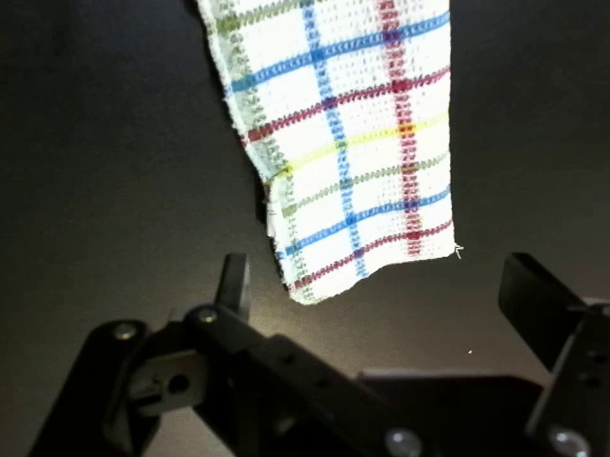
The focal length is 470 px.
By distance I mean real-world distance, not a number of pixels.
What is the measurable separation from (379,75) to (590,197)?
12.08 inches

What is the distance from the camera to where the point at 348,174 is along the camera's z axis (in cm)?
30.2

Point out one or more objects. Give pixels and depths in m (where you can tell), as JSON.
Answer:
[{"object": "loose thread", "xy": [457, 250]}, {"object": "towel", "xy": [355, 140], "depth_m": 0.292}]

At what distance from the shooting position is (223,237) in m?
0.284

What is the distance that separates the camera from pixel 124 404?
0.086m

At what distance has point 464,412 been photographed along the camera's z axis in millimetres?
88

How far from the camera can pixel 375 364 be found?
1.335 feet

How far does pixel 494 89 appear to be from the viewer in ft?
1.127

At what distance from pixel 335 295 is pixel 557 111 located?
23.7 centimetres

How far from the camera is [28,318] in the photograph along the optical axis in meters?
0.246

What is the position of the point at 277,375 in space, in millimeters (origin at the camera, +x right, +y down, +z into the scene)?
(-5, 28, 87)

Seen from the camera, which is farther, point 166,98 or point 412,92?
point 412,92

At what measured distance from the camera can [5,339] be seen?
0.245m

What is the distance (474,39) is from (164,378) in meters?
0.302

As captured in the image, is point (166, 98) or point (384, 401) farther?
point (166, 98)

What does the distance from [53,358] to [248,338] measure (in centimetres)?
21.1

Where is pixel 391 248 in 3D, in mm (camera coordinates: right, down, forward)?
(63, 15, 341)
